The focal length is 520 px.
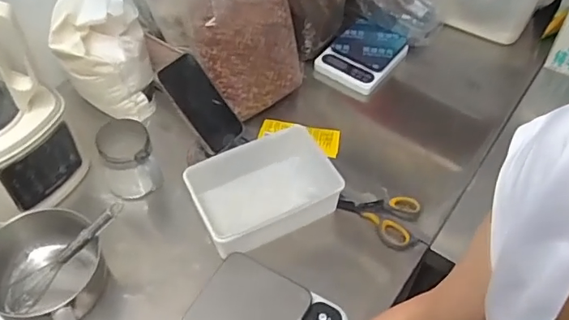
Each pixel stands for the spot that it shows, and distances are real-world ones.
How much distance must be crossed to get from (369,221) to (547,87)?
561 mm

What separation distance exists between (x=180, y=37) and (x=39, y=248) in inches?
16.40

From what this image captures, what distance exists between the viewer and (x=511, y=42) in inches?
44.76

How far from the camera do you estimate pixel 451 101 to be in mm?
1177

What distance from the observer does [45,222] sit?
741mm

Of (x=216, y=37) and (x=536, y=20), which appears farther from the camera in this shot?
(x=536, y=20)

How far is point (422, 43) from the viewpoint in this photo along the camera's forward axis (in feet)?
3.637

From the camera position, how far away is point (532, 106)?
110.7 cm

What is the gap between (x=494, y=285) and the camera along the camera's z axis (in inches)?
12.90

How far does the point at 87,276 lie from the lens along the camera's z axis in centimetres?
78.1

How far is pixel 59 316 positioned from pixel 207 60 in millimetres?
448

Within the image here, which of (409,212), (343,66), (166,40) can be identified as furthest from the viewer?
(343,66)

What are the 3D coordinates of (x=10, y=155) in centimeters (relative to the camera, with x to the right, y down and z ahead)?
(-38.6, -0.6, 72.6)

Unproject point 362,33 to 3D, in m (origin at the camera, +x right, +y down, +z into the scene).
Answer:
(0.165, -0.265, 1.088)

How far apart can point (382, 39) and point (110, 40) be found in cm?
54.7

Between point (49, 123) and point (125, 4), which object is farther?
point (125, 4)

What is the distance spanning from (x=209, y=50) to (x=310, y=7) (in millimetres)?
249

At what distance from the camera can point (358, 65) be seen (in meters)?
1.052

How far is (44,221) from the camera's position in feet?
2.425

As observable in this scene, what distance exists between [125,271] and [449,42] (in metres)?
0.809

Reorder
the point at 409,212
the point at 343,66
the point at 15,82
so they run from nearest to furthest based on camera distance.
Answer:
1. the point at 15,82
2. the point at 409,212
3. the point at 343,66

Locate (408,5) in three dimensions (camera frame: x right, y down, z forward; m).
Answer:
(0.262, -0.325, 1.088)

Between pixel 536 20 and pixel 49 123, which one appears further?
pixel 536 20
